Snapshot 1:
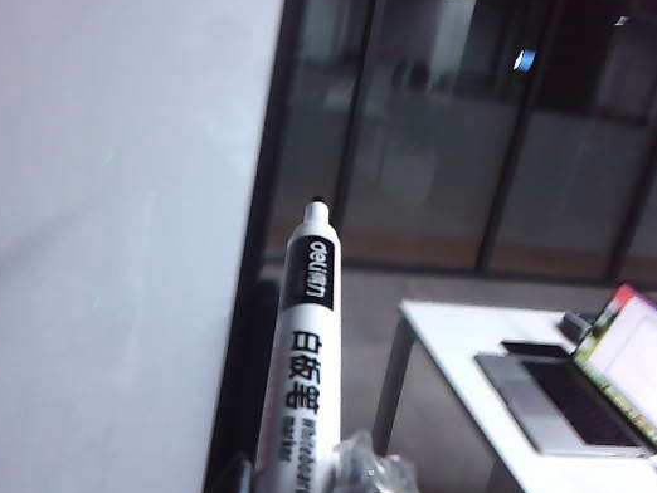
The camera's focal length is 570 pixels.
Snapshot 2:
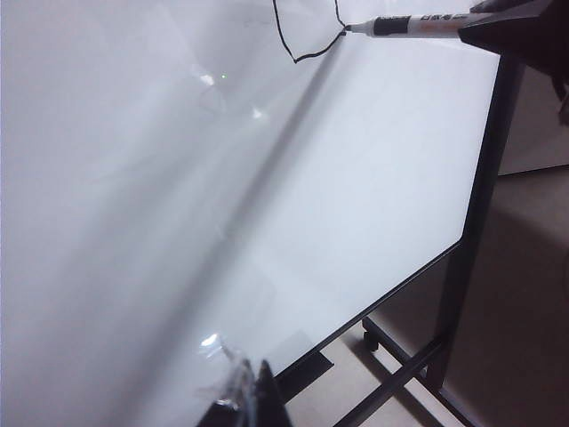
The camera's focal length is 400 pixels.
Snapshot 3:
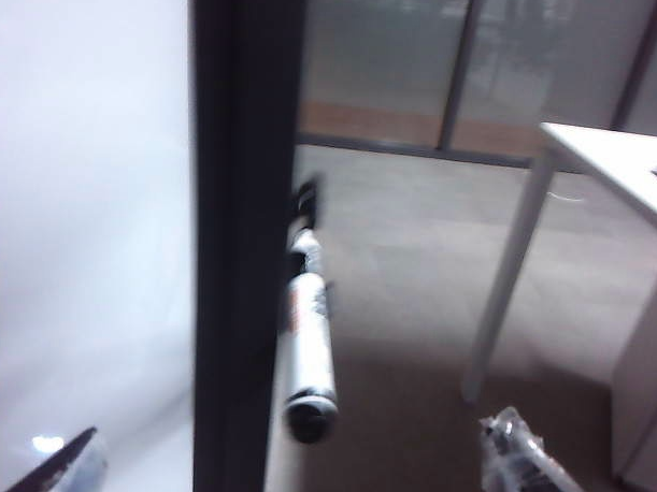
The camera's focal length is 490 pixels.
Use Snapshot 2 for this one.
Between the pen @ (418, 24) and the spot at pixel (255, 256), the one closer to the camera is the pen @ (418, 24).
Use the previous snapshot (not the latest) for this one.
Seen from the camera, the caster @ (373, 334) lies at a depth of 1.22 meters.
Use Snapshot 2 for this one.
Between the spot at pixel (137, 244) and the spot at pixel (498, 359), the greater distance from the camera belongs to the spot at pixel (498, 359).
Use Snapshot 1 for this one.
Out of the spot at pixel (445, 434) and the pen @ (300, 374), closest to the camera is the pen @ (300, 374).
